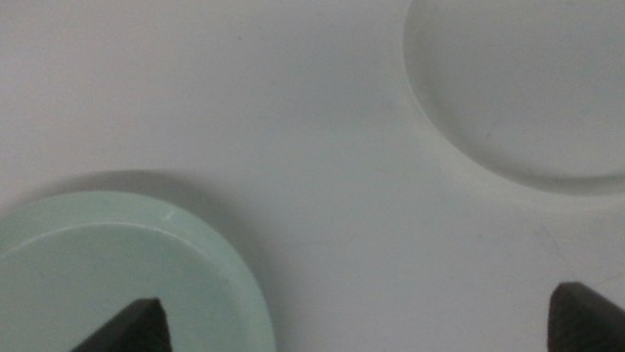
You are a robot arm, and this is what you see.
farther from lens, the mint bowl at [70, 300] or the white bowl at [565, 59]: The white bowl.
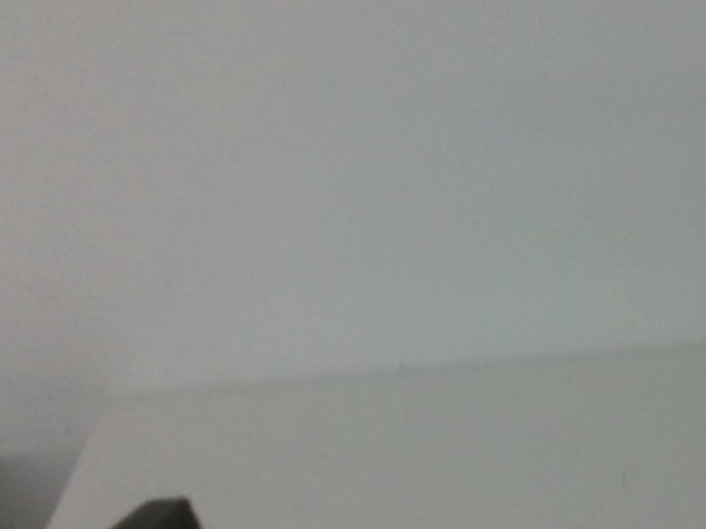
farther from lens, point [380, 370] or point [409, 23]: Point [380, 370].
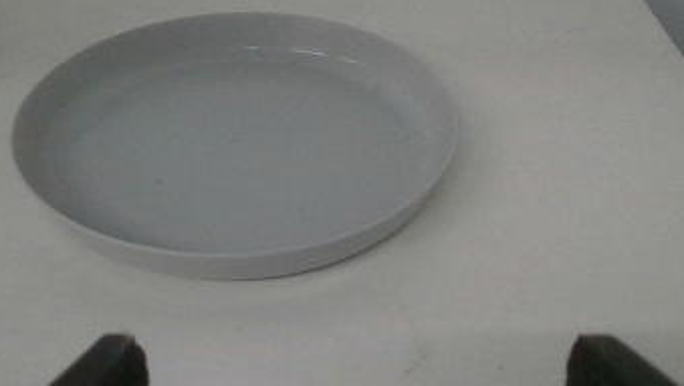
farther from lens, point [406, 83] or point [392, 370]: Point [406, 83].
